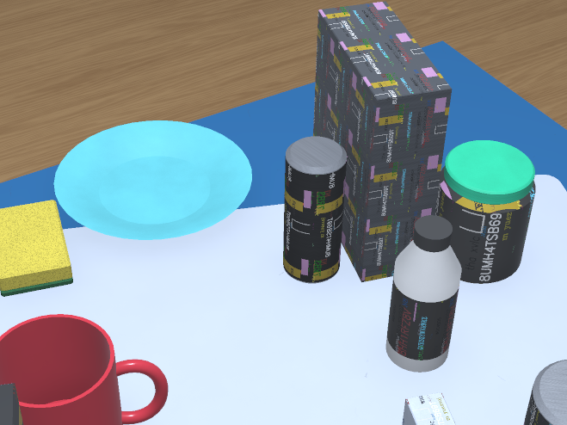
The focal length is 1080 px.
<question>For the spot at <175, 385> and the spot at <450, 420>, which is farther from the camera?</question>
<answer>spot at <175, 385></answer>
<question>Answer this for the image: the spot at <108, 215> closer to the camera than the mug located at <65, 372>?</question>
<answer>no</answer>
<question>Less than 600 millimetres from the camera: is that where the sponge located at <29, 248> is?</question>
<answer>no</answer>
